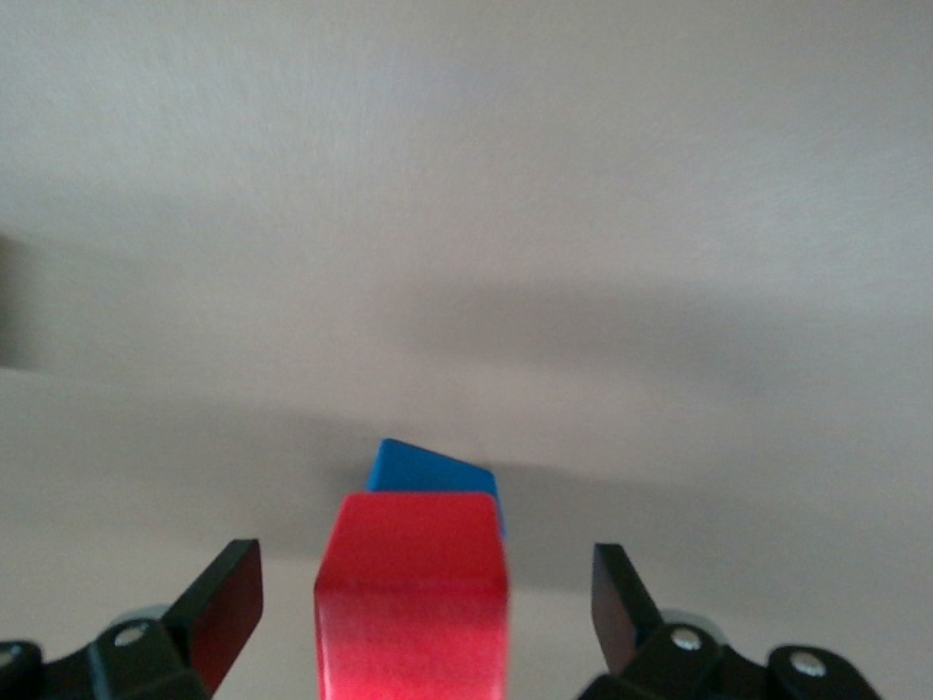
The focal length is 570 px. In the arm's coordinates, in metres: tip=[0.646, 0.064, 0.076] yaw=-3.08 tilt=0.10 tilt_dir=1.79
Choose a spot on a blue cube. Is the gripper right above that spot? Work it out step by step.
Blue cube: pixel (433, 471)
Where the gripper would land: (433, 557)
Error right in the picture ~ -0.002 m
Error up in the picture ~ -0.002 m
Picture right, in the arm's axes = (cos(yaw), sin(yaw)) = (cos(-3.08), sin(-3.08)) = (-0.998, -0.062)
Picture up, in the arm's axes = (-sin(yaw), cos(yaw)) = (0.062, -0.998)
Move = error right * picture right + error up * picture up = -0.002 * (-0.998, -0.062) + (-0.002) * (0.062, -0.998) = (0.002, 0.002) m
Goal = tip + move = (0.646, 0.064) + (0.002, 0.002) = (0.648, 0.066) m
Length of the move = sqrt(0.002**2 + 0.002**2) = 0.003 m
Lined up (within 0.02 m)? 0.003 < 0.02, so yes
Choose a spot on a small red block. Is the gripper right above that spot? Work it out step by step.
Small red block: pixel (416, 613)
Where the gripper would land: (433, 557)
Error right in the picture ~ -0.004 m
Error up in the picture ~ -0.009 m
Picture right, in the arm's axes = (cos(yaw), sin(yaw)) = (cos(-3.08), sin(-3.08)) = (-0.998, -0.062)
Picture up, in the arm's axes = (-sin(yaw), cos(yaw)) = (0.062, -0.998)
Move = error right * picture right + error up * picture up = -0.004 * (-0.998, -0.062) + (-0.009) * (0.062, -0.998) = (0.003, 0.009) m
Goal = tip + move = (0.646, 0.064) + (0.003, 0.009) = (0.649, 0.073) m
Length of the move = sqrt(0.003**2 + 0.009**2) = 0.009 m
Lined up (within 0.02 m)? 0.009 < 0.02, so yes
